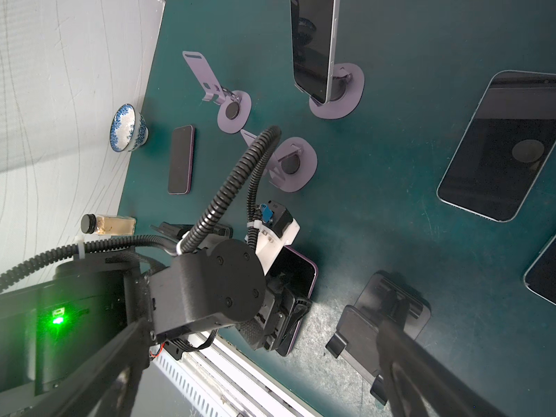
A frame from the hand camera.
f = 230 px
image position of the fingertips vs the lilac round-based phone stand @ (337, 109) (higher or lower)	lower
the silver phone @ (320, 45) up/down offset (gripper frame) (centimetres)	up: 11.8
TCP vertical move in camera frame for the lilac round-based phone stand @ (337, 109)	up
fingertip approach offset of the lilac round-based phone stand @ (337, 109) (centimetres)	32.5
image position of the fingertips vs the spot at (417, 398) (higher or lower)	higher
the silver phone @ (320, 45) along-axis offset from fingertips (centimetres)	25.2
